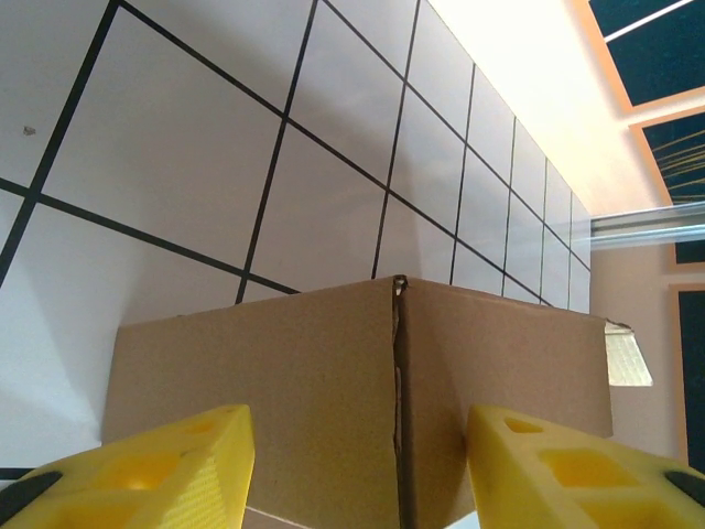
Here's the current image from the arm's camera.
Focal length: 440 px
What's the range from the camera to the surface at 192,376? 14.0 cm.
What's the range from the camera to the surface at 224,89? 23.4 cm.
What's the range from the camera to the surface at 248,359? 11.8 cm.
